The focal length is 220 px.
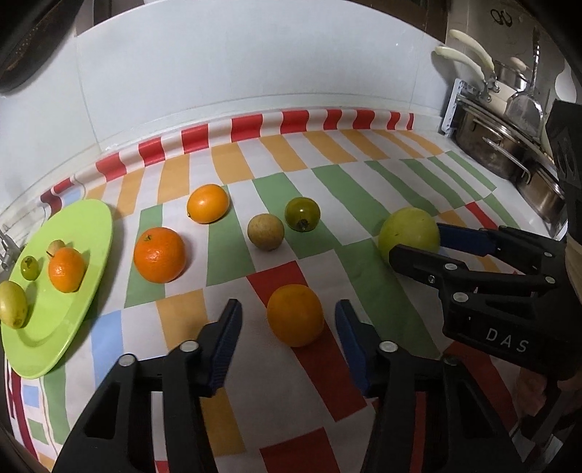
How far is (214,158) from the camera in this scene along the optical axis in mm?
266

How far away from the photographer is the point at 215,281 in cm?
15.1

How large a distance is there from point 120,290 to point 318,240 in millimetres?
168

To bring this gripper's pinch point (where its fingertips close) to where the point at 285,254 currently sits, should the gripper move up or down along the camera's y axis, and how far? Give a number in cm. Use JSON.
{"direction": "up", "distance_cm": 2.9}

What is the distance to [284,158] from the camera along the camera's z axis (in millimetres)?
263

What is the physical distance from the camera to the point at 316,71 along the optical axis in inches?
10.57

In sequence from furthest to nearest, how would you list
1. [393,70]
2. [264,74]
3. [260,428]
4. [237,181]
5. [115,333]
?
[393,70] → [264,74] → [237,181] → [115,333] → [260,428]

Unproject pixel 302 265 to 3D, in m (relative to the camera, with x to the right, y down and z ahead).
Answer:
(0.010, 0.013, 0.162)

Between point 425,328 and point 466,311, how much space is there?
78mm

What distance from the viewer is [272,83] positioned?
266 millimetres

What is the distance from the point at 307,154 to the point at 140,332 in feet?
0.877

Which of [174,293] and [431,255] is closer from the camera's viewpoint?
[431,255]

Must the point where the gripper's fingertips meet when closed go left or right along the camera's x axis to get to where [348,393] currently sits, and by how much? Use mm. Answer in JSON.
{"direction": "right", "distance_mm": 35}

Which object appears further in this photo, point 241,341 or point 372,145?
point 372,145

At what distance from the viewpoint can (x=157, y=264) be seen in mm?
131

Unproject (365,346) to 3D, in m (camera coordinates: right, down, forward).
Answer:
(0.029, 0.037, 0.075)

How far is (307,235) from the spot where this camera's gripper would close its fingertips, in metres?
0.069

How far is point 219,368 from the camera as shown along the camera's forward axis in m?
0.072

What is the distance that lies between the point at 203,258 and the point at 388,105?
1.433 feet

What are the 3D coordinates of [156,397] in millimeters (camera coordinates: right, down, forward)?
(-80, 91, 95)

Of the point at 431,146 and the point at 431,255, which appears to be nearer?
the point at 431,255

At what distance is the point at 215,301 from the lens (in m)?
0.141

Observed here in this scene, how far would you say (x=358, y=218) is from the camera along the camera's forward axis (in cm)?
19.6

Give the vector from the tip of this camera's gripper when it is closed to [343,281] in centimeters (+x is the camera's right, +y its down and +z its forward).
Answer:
(3.9, -1.1, 2.3)

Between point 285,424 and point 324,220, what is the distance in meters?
0.159

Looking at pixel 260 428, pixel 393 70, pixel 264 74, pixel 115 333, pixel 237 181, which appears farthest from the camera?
pixel 393 70

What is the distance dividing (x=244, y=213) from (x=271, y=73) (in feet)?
0.755
